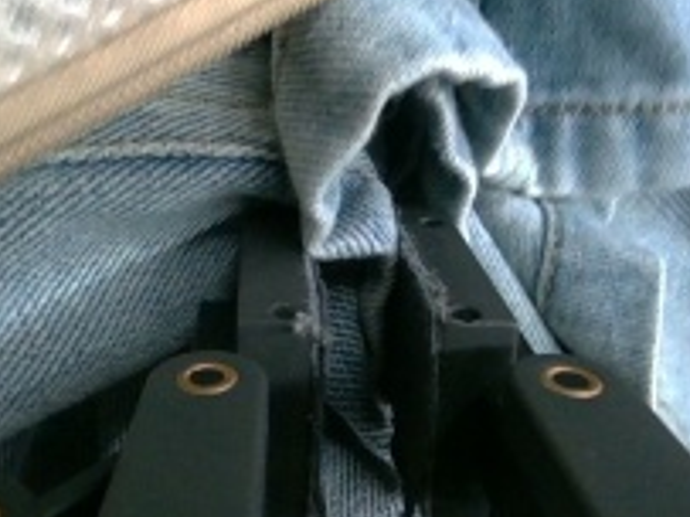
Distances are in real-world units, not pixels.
How far from the spot at pixel (x=93, y=243) is the spot at pixel (x=331, y=290)?
=> They're about 3.0 cm apart.
How far from the spot at pixel (x=572, y=178) is the spot at pixel (x=69, y=236)?
=> They're about 8.6 cm apart.
How far from the spot at pixel (x=521, y=83) is the spot at pixel (x=32, y=263)?
=> They're about 6.7 cm apart.
Which is nearest the camera out of the spot at pixel (x=521, y=83) and the spot at pixel (x=32, y=263)?
=> The spot at pixel (x=32, y=263).
Which is further off, the spot at pixel (x=348, y=494) or the spot at pixel (x=572, y=178)?
=> The spot at pixel (x=572, y=178) is further.
